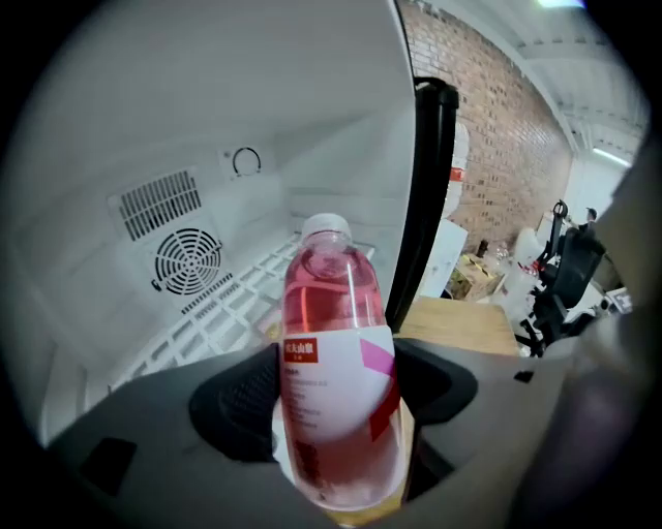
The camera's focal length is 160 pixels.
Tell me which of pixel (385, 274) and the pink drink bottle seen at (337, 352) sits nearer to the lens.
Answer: Looking at pixel (385, 274) and the pink drink bottle seen at (337, 352), what sits nearer the lens is the pink drink bottle seen at (337, 352).
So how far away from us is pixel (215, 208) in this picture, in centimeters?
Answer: The camera sees pixel (215, 208) at a depth of 16.6 centimeters.
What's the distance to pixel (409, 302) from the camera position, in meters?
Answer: From where the picture was taken, pixel (409, 302) is about 0.288 meters away.
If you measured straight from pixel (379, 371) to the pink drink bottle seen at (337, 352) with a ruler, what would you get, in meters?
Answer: In the real scene, pixel (379, 371) and the pink drink bottle seen at (337, 352) are separated by 0.026 meters, point to point.
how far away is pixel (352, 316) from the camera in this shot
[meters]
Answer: Pixel (352, 316) lies at roughly 0.082 meters from the camera.
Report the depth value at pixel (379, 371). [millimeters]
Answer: Pixel (379, 371) lies at roughly 74 millimeters from the camera.
